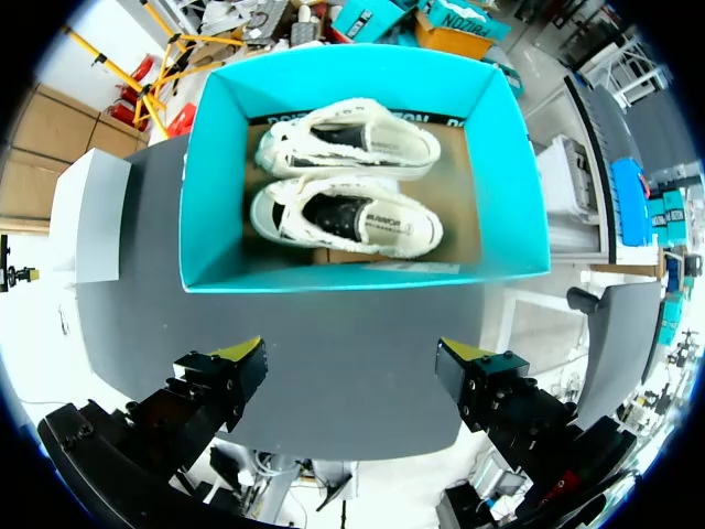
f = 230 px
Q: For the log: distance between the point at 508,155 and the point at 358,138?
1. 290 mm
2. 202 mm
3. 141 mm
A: 2
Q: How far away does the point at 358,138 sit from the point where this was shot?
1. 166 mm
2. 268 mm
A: 2
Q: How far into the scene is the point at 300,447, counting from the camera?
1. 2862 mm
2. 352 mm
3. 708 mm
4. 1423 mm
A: 2
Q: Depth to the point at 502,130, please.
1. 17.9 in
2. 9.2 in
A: 2
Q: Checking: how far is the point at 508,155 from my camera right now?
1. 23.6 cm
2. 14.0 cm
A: 1
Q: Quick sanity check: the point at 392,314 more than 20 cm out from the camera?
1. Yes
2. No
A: 1
